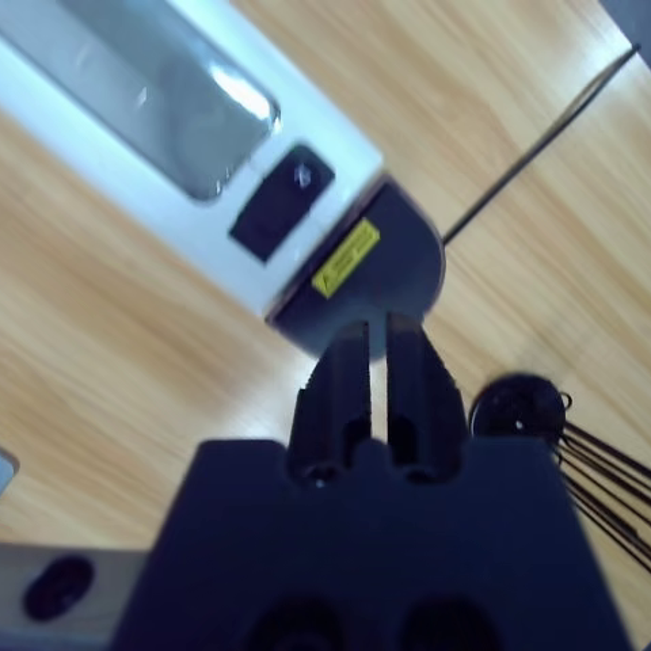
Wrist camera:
The black button near (292, 189) has a width of 2.0 centimetres.
The physical length of the black button near (292, 189) comes to roughly 4.7 centimetres.
The black button near (292, 189) sits 16.2 centimetres from the camera.
